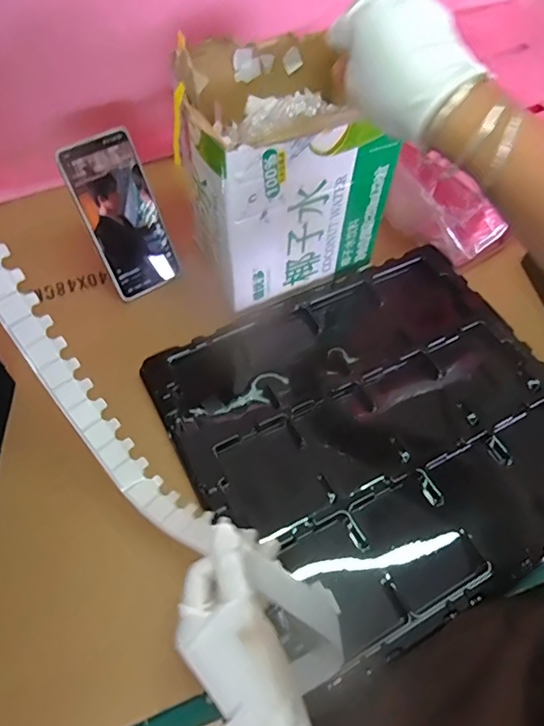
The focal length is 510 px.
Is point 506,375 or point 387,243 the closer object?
point 506,375

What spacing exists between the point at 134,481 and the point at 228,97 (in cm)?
37.3

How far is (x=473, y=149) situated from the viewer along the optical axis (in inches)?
12.85

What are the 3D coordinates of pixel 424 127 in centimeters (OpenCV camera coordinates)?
(9.9, -15.2, 33.1)

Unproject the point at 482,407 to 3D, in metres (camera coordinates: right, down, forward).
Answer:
(0.234, 0.050, 0.569)

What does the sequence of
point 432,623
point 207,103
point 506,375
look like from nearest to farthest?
point 432,623, point 207,103, point 506,375

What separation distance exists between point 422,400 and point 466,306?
0.431 ft

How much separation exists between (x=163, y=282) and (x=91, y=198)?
4.63 inches

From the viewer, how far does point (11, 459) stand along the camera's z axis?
0.474 m

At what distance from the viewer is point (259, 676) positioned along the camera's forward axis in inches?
12.58

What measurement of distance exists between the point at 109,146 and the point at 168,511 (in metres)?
0.358

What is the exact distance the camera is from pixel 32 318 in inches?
15.19

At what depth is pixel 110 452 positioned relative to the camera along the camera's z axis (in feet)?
1.378

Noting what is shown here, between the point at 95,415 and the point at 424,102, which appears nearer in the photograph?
the point at 424,102

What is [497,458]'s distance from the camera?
485 millimetres

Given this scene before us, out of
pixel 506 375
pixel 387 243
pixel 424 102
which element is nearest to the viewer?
pixel 424 102

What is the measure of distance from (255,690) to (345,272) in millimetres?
432

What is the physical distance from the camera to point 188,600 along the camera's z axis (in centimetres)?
34.9

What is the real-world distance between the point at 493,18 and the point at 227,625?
79.4 cm

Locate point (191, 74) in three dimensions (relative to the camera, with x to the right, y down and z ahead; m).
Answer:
(-0.063, -0.226, 0.400)

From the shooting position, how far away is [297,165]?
0.439 meters

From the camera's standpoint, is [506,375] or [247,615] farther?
[506,375]

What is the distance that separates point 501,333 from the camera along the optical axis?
54.5 cm
